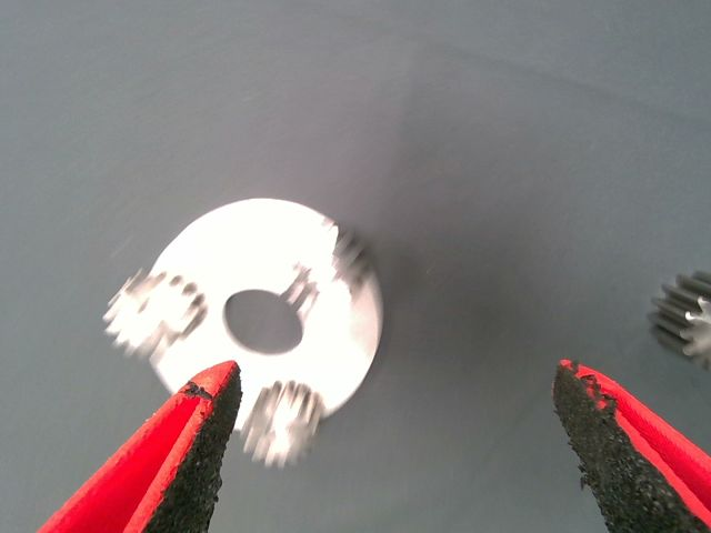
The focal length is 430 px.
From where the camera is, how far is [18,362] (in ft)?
0.81

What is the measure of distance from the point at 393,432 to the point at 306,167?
0.17m

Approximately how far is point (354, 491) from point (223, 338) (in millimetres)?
129

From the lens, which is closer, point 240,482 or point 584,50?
point 584,50

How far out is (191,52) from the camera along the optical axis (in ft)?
0.71

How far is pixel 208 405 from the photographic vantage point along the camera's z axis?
3.13 inches

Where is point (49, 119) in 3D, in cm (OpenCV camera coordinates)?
(-16.3, -7.4, 22.1)

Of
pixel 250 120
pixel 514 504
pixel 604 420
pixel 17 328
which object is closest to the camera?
pixel 604 420

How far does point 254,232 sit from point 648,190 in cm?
22.6

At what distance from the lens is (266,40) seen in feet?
0.71

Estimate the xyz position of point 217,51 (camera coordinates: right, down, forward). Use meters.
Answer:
(-0.074, -0.106, 0.215)

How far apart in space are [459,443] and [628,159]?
7.85 inches

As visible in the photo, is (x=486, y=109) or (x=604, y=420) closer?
(x=604, y=420)

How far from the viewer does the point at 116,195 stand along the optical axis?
0.23 metres

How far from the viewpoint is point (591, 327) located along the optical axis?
257 millimetres

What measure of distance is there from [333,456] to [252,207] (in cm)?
16.1

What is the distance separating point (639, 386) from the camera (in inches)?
10.56

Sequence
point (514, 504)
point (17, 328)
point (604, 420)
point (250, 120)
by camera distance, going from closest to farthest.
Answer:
1. point (604, 420)
2. point (250, 120)
3. point (17, 328)
4. point (514, 504)

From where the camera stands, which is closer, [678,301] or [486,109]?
[486,109]

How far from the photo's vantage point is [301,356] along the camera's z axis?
0.813 ft

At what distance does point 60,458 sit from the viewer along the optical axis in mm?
259

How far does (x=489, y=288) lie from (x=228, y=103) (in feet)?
0.57

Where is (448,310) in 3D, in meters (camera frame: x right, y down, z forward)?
(0.050, 0.029, 0.249)
